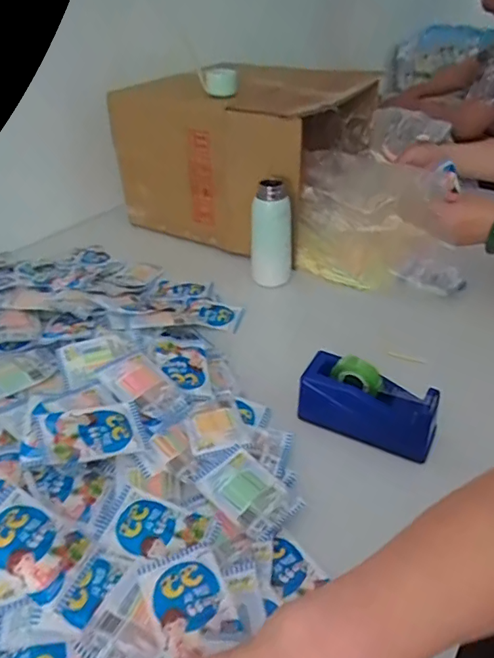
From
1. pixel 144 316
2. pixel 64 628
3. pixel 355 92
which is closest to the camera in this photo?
pixel 64 628

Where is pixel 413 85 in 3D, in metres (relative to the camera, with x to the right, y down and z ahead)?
(0.681, -0.996, 2.079)

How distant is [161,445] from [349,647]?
0.305 metres

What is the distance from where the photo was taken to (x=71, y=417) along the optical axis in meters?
0.521

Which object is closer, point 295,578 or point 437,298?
point 295,578

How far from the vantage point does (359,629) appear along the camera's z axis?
11.00 inches

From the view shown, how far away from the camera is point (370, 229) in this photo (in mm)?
842

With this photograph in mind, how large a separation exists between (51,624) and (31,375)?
0.932 feet

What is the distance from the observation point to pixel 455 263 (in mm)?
807

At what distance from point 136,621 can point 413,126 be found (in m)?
0.983

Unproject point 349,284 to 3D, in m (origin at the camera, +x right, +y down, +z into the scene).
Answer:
(0.173, -0.075, 0.855)

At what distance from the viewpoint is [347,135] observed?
3.408ft

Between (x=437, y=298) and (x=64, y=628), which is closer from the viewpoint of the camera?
(x=64, y=628)

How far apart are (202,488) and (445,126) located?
850mm

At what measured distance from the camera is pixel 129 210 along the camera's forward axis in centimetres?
105.6

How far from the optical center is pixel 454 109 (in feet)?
5.392

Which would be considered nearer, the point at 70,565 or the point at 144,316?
the point at 70,565

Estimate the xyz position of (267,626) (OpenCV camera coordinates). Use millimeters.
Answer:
(12, 176, 300)

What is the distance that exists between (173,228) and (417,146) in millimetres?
493

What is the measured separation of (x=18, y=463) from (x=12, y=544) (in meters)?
0.082

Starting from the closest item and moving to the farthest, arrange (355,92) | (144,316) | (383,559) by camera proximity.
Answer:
(383,559), (144,316), (355,92)

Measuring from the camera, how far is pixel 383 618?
27.9cm

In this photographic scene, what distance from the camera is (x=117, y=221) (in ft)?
3.581
